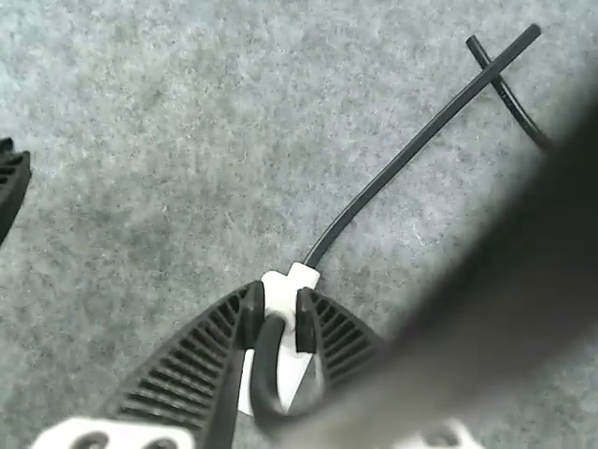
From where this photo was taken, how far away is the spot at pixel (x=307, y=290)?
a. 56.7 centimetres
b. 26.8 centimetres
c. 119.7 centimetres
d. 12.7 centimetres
d

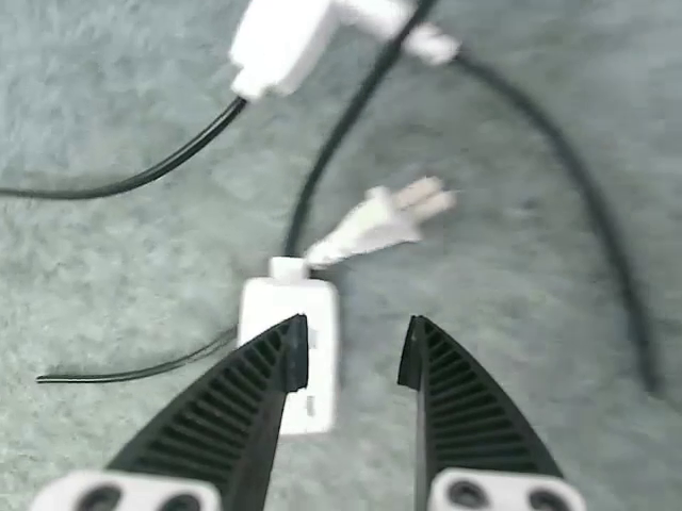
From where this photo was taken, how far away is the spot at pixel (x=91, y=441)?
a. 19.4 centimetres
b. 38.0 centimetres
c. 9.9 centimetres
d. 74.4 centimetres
a

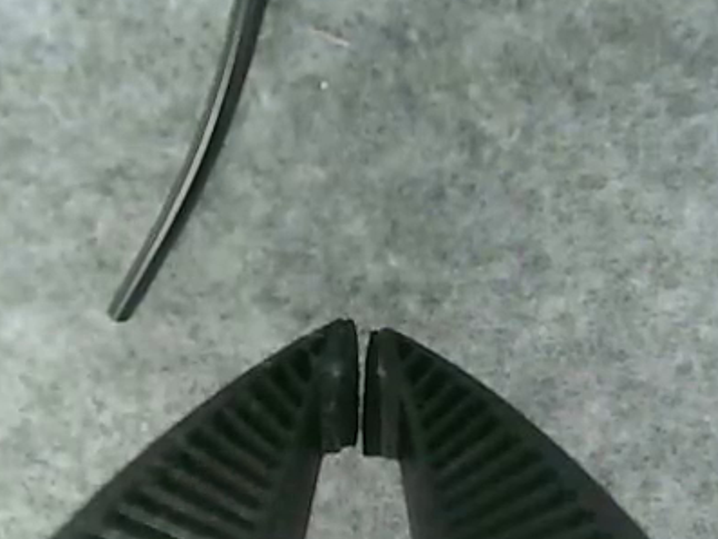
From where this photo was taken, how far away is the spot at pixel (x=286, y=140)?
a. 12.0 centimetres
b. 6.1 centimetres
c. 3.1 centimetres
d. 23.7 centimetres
a

